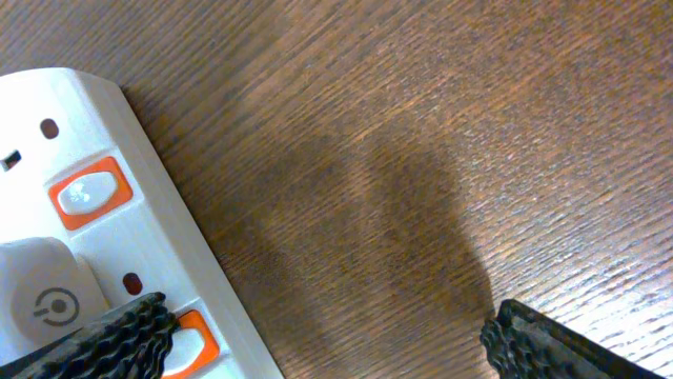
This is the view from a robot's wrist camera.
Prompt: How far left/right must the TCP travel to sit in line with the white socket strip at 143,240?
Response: left: 56mm

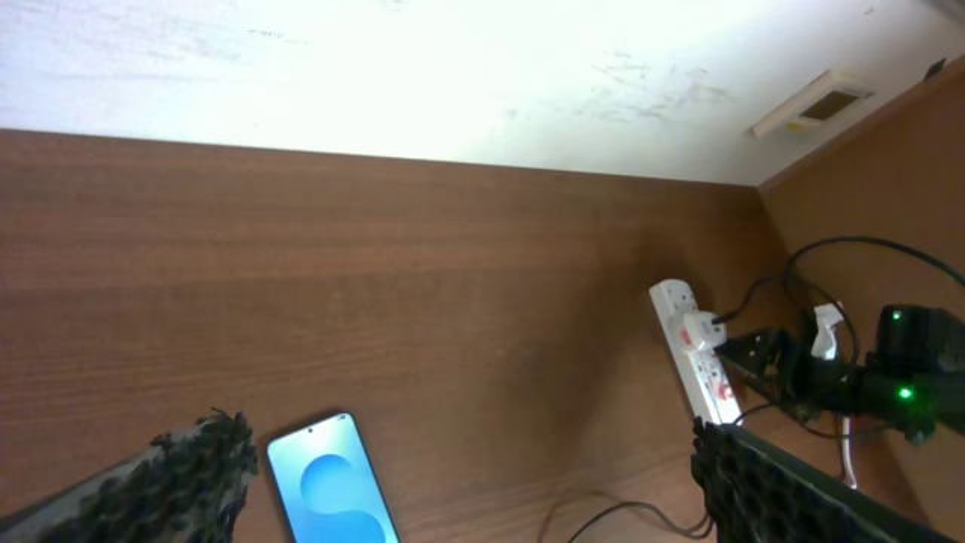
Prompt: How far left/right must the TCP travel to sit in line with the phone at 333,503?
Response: left: 121mm

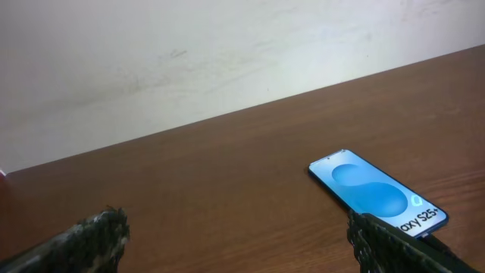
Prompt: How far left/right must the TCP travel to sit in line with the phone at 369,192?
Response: right: 158mm

